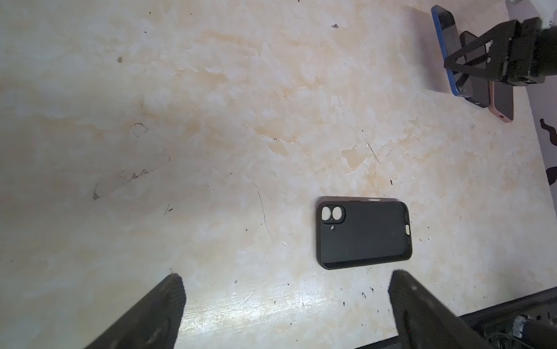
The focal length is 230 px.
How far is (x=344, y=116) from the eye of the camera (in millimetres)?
322

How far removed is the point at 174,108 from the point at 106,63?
0.07 metres

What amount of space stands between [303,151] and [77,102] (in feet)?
0.77

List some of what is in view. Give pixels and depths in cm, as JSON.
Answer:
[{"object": "blue-edged phone", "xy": [441, 32], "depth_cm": 36.0}]

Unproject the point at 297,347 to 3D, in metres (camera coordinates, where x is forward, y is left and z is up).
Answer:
(0.258, -0.021, -0.172)

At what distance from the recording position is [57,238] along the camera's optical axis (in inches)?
7.84

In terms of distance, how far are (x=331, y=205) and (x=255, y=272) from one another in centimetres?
11.7

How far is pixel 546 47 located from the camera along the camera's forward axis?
0.867ft

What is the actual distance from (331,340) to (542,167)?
621mm

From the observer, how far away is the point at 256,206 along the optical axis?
0.26 metres

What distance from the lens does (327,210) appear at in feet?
0.96

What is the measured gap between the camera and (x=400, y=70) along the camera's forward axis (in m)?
0.38

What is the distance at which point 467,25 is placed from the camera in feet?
1.59

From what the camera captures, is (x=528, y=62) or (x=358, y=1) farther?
(x=358, y=1)

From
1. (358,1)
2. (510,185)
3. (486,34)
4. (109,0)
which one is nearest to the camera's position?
(109,0)

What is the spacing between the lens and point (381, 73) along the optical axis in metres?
0.36

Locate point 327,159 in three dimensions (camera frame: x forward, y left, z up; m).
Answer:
(0.303, -0.066, 0.020)

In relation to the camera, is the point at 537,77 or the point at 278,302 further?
the point at 537,77
